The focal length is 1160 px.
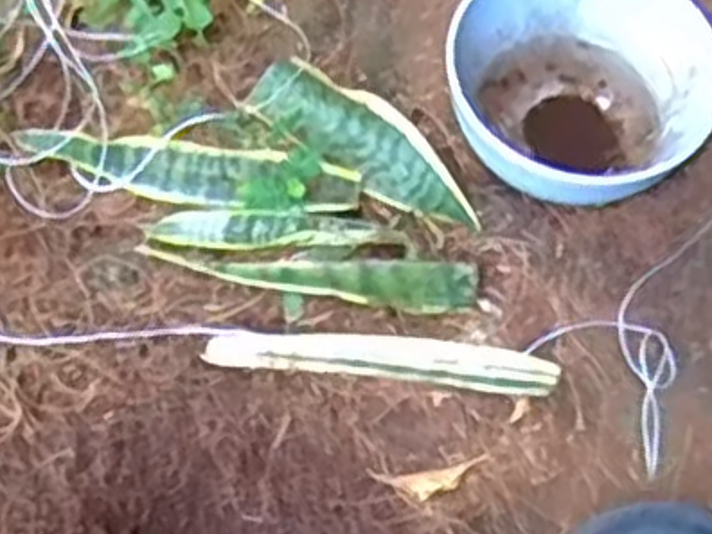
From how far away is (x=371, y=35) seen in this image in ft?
2.400

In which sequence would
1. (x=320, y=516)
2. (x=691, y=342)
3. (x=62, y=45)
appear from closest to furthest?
(x=320, y=516)
(x=691, y=342)
(x=62, y=45)

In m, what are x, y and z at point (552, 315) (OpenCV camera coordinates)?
(0.110, 0.027, 0.642)

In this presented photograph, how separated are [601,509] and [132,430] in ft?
0.816

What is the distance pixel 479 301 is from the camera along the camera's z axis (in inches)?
25.36

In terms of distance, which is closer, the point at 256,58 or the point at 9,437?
the point at 9,437

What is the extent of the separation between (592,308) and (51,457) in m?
0.305

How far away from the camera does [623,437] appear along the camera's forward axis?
61.2 centimetres

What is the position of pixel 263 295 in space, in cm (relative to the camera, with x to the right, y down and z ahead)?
(-5.1, 1.6, 63.6)

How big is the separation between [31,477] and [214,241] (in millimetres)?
159

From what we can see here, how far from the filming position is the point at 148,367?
0.615 metres

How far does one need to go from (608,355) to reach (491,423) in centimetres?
7.8

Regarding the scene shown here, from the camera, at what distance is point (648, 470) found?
0.604 meters

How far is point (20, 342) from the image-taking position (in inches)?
24.20

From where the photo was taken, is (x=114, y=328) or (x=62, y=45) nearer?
(x=114, y=328)

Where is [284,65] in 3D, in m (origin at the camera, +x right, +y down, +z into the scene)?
(-0.043, -0.123, 0.715)

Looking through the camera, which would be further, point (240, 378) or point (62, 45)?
point (62, 45)

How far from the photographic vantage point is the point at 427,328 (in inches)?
25.15

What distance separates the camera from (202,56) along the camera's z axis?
0.721 metres

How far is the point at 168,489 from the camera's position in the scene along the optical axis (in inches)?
22.78

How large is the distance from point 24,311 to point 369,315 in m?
0.188

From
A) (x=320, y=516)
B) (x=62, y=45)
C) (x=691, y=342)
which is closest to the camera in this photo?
(x=320, y=516)

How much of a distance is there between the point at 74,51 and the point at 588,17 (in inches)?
12.30
